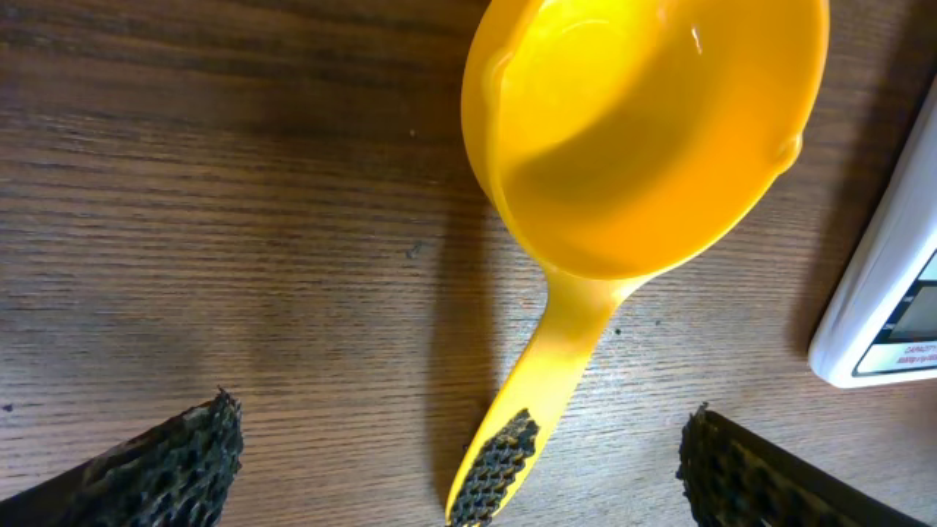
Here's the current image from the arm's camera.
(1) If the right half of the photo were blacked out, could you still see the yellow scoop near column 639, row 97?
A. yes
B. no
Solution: B
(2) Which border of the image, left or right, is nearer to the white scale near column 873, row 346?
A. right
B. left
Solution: A
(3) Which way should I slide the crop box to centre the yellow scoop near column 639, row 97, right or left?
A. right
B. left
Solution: A
